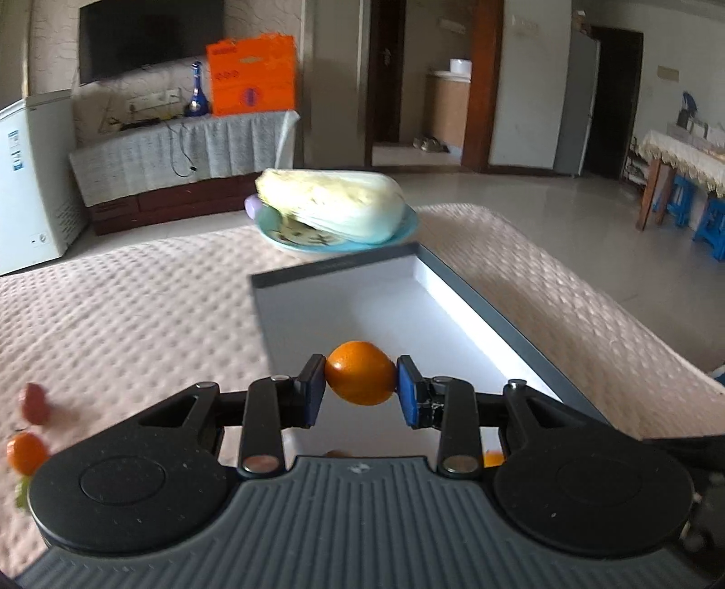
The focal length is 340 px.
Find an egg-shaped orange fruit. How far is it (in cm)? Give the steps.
Position in the image: (358, 371)
Opposite edges: (335, 349), (386, 400)
Apparent size = sqrt((386 - 335)**2 + (400 - 349)**2) = 72 px
Actual size ~ 3.1 cm
Distance = focal length * actual size / apparent size = 340 * 3.1 / 72 = 14.6 cm
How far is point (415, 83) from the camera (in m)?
3.020
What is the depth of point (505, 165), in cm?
250.9
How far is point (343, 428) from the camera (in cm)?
21.1
